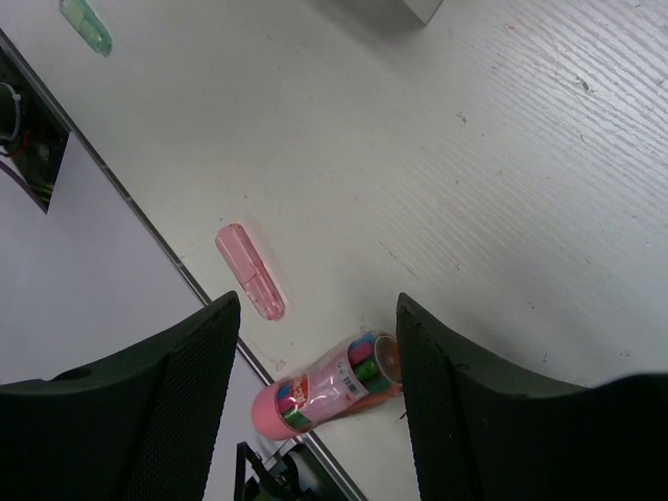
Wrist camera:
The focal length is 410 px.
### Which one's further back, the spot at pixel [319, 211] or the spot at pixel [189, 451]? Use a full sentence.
From the camera's viewpoint, the farther of the spot at pixel [319, 211] and the spot at pixel [189, 451] is the spot at pixel [319, 211].

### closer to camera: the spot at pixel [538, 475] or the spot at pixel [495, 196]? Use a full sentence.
Between the spot at pixel [495, 196] and the spot at pixel [538, 475], the nearer to the camera turns out to be the spot at pixel [538, 475].

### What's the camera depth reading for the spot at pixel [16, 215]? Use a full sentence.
The camera's distance to the spot at pixel [16, 215] comes out to 55.1cm.

